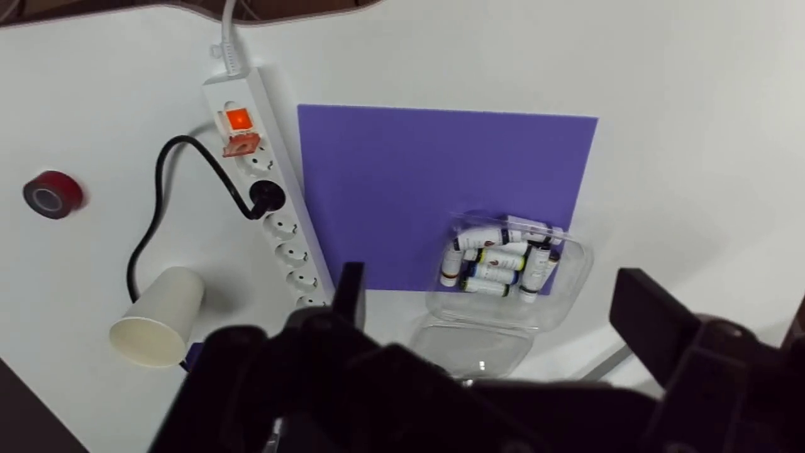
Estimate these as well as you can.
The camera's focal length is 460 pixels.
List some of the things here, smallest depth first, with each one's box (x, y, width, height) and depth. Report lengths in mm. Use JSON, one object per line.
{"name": "white power strip", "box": [203, 69, 130, 238], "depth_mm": 467}
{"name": "red tape roll", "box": [23, 171, 60, 48], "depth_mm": 530}
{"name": "small paint tube", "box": [453, 227, 70, 23], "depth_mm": 554}
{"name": "purple sheet", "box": [298, 105, 299, 186], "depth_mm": 557}
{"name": "white paper cup", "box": [109, 267, 95, 100], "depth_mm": 559}
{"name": "small paint tube", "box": [506, 216, 45, 27], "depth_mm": 562}
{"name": "small paint tube", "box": [489, 242, 40, 13], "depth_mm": 574}
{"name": "small paint tube", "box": [464, 249, 62, 22], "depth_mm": 580}
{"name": "small paint tube", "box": [440, 247, 24, 40], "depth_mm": 586}
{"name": "small paint tube", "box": [520, 243, 31, 50], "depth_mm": 595}
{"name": "small paint tube", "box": [466, 262, 53, 22], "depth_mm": 598}
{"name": "small paint tube", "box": [460, 277, 51, 20], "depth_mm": 612}
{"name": "clear plastic container", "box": [409, 215, 184, 164], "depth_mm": 693}

